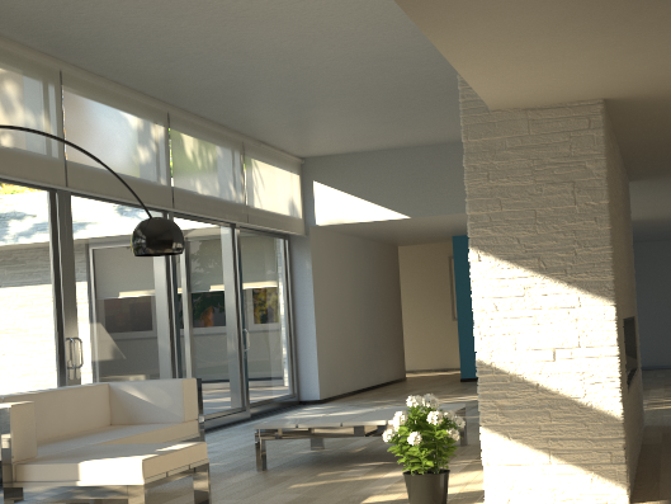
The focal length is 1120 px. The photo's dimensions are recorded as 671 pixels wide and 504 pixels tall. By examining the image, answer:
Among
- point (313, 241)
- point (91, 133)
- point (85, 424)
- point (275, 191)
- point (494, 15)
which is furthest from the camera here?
point (313, 241)

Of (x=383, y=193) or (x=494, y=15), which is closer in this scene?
(x=494, y=15)

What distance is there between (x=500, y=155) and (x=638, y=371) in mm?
3384

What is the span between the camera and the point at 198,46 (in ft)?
27.4

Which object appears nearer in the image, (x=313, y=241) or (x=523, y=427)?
(x=523, y=427)

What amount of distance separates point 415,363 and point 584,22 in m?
17.1

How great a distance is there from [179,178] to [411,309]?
435 inches

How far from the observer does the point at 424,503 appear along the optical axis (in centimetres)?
557

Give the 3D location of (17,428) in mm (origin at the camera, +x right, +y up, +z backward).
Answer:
(-1550, -859, -5470)

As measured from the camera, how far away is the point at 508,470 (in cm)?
549

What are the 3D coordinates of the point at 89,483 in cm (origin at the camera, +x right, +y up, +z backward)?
(-116, -109, -527)

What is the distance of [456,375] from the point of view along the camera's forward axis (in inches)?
753

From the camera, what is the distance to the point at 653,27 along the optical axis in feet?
13.6

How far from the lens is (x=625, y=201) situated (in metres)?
7.83

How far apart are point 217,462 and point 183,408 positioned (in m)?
0.99

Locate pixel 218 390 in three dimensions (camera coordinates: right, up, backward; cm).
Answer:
(-118, -140, -1134)

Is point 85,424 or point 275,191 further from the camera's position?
point 275,191

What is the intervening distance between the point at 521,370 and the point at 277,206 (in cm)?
778

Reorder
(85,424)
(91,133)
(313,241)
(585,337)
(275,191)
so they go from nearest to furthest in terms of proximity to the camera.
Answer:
(585,337) < (85,424) < (91,133) < (275,191) < (313,241)

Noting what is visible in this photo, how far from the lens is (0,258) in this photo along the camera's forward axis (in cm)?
767

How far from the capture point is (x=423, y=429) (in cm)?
558

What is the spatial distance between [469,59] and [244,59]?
4.58 m

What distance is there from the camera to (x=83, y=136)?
8.77 m
